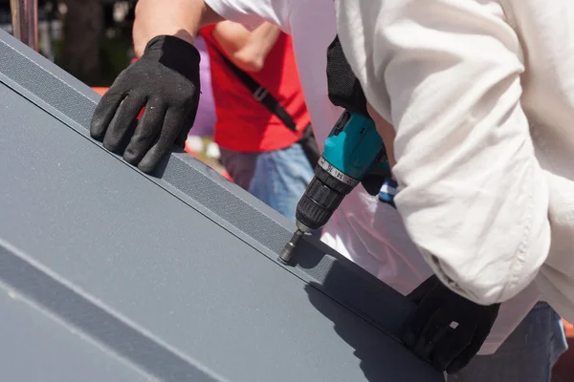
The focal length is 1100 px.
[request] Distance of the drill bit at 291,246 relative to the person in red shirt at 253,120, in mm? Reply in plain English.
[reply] The distance of the person in red shirt at 253,120 from the drill bit at 291,246 is about 1157 mm.
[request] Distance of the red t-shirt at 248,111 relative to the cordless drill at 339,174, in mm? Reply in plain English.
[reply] The distance of the cordless drill at 339,174 from the red t-shirt at 248,111 is about 1205 mm.
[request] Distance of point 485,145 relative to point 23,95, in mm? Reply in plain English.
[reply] The distance of point 23,95 from point 485,145 is about 626 mm.
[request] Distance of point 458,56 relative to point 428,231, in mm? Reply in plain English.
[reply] The distance of point 428,231 from point 458,56 is about 176 mm.
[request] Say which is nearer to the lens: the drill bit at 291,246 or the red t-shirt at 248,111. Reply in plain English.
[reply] Measured from the camera, the closer of the drill bit at 291,246 and the red t-shirt at 248,111 is the drill bit.
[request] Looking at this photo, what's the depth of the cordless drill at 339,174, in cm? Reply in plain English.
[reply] The depth of the cordless drill at 339,174 is 136.3 cm.
